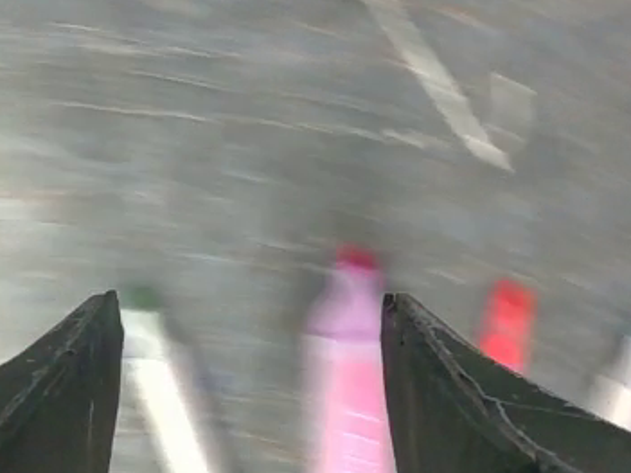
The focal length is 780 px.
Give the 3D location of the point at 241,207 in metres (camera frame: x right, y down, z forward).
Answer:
(-0.022, -0.008, 0.225)

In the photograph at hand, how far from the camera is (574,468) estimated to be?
0.072 m

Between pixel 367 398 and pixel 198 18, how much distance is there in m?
0.118

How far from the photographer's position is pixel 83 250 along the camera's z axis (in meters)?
0.222

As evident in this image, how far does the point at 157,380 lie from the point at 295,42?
10.5 centimetres

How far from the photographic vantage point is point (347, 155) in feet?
0.744

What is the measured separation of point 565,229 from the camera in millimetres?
235

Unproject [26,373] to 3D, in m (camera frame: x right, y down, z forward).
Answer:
(-0.039, 0.018, 0.101)

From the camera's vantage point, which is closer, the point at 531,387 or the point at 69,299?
the point at 531,387

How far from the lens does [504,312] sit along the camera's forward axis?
0.235m

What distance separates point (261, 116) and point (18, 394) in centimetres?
14.3

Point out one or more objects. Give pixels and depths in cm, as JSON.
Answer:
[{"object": "wide pink pen", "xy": [347, 454], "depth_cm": 22.2}]

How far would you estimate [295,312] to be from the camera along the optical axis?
22.9 cm

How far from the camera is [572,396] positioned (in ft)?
0.784

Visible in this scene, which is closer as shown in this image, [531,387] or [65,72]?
[531,387]

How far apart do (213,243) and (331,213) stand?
0.117 feet

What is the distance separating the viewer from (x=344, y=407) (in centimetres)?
22.0
